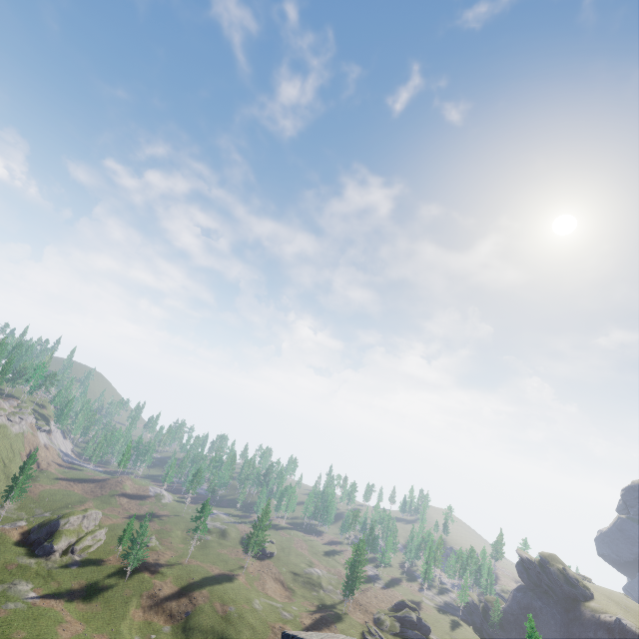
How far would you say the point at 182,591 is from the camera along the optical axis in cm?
5919

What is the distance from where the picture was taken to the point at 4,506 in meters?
67.2

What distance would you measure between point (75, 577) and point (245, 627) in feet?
96.9

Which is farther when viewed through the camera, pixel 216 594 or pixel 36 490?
pixel 36 490

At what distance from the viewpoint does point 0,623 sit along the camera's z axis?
40.1 metres

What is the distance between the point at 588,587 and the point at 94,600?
104 m

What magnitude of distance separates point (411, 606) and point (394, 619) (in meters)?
6.25

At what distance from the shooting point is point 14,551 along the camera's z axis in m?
53.8

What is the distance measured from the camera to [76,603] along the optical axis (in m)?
48.7

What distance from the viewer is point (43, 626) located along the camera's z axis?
4191cm

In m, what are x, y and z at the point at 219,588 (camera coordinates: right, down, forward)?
(-19.51, 52.32, 62.12)

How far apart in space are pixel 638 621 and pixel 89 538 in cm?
11194

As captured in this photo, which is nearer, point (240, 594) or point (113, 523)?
point (240, 594)

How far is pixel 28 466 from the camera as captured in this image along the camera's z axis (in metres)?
64.4

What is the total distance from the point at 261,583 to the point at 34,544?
44.6 meters

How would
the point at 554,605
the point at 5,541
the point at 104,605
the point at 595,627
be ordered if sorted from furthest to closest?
the point at 554,605 → the point at 595,627 → the point at 5,541 → the point at 104,605

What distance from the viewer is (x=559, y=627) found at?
7019 centimetres

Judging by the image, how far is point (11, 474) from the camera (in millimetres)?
74750

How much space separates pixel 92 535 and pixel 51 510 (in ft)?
53.5

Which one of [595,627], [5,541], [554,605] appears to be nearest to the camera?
[5,541]

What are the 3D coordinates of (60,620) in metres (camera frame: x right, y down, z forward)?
(-35.78, 41.57, 44.12)

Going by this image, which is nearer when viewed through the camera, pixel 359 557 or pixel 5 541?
pixel 5 541

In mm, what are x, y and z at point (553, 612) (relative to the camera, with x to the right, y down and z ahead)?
(53129, 66496, 72500)
